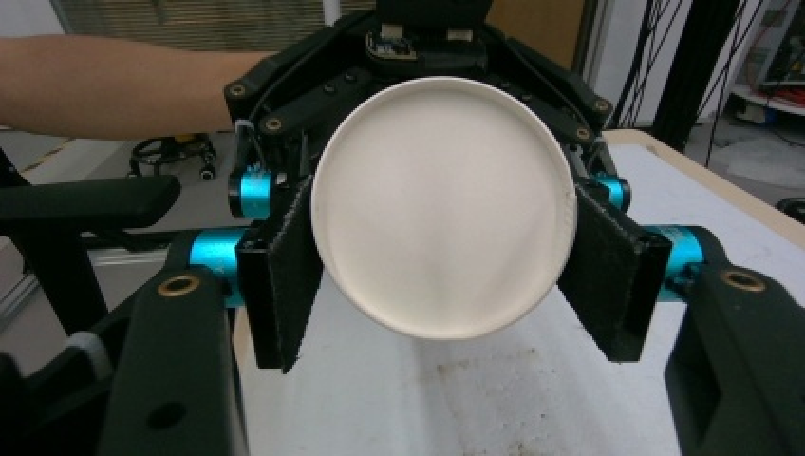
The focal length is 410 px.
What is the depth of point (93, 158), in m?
2.118
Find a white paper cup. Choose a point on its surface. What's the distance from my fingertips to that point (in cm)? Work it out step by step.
Where the fingertips would meet: at (435, 251), depth ≈ 11.2 cm
White paper cup: at (443, 209), depth ≈ 9.0 cm
Forward = object depth − fingertip depth = 9.0 − 11.2 = -2.2 cm
Right of the fingertips ≈ 0.0 cm
Down from the fingertips ≈ -1.0 cm
Total distance = √(forward² + right² + down²) = √((-2.2)² + 0.0² + (-1.0)²) = 2.4 cm
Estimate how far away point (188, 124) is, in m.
0.293
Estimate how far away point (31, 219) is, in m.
0.428
